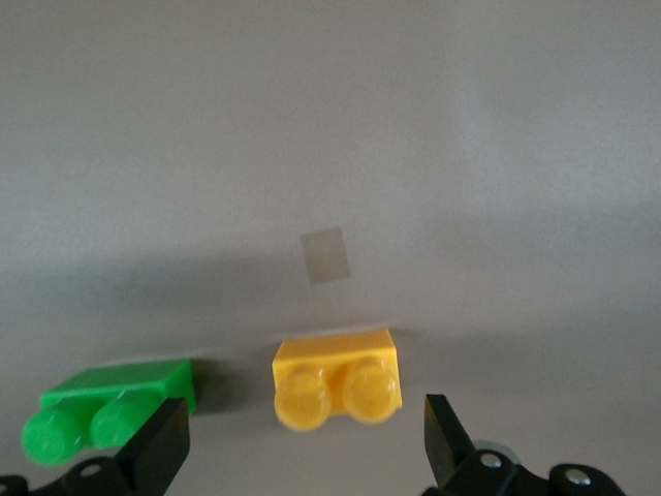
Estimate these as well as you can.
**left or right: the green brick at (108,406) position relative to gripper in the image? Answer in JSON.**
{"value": "left"}

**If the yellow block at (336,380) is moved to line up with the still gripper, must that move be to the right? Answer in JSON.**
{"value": false}

